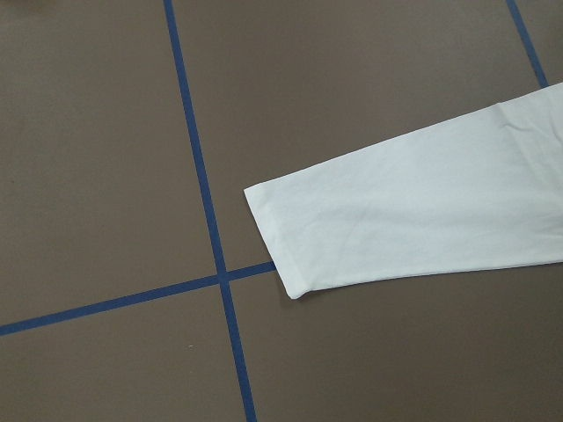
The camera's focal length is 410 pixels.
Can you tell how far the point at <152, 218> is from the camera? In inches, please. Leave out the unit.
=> 17.5
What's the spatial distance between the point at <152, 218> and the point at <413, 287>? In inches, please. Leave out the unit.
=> 11.2
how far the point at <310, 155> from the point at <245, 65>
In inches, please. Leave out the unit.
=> 5.3
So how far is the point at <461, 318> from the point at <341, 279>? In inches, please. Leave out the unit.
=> 5.0
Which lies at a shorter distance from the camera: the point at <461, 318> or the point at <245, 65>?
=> point at <461, 318>
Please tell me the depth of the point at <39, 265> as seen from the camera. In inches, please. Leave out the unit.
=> 17.2
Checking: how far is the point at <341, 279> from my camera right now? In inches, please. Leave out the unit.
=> 16.7
